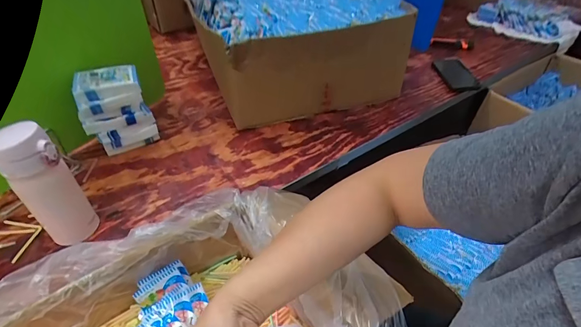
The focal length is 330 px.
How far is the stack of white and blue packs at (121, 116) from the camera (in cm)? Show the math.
Opposite edges: (99, 68), (127, 151)
Actual size ≈ 17.7 cm
Apparent size = √((127 − 99)² + (151 − 68)²) = 88 px
Distance from the camera = focal length × actual size ÷ apparent size = 330 × 17.7 ÷ 88 = 66.4 cm
